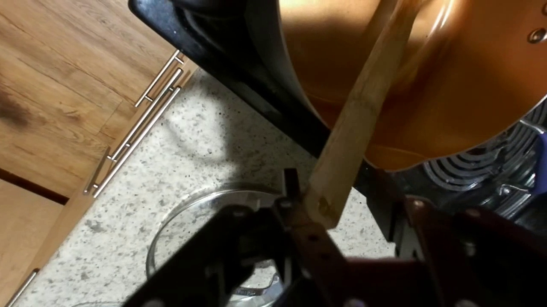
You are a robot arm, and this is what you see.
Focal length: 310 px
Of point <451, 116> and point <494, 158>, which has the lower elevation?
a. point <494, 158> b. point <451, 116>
a
